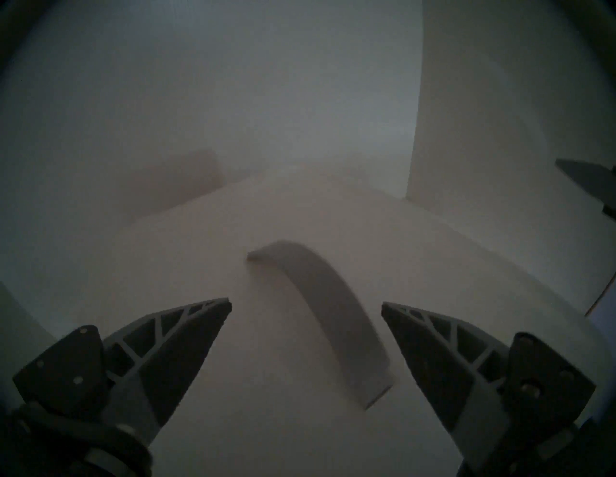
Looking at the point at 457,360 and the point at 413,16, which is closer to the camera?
the point at 457,360

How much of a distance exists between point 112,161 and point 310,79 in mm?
349

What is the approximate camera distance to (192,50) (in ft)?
0.933

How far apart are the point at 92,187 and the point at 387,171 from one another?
62.1cm

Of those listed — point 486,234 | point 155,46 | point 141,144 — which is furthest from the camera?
point 486,234

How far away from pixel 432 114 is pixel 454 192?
192 millimetres

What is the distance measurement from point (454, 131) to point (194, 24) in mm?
529

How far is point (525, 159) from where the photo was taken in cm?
36.1

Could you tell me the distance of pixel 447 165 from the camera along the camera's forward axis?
52.5 cm

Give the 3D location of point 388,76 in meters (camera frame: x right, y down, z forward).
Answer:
(0.171, -0.336, 0.450)

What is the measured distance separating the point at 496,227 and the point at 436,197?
167mm

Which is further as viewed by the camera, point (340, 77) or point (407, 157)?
point (407, 157)

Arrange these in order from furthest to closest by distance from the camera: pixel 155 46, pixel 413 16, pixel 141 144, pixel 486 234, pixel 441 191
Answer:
pixel 441 191, pixel 486 234, pixel 413 16, pixel 141 144, pixel 155 46

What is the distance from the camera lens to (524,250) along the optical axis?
42.3 centimetres

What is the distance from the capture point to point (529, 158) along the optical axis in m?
0.352

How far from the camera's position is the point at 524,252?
42.3 centimetres

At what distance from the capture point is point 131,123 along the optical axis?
0.978ft

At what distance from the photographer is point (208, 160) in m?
0.383

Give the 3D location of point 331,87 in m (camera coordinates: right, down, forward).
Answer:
(0.047, -0.278, 0.412)

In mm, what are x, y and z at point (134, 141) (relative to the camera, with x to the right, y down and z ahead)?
(-258, -144, 313)

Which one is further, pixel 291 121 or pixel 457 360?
pixel 291 121

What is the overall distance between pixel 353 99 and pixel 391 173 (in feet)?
0.761

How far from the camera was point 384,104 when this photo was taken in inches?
19.05
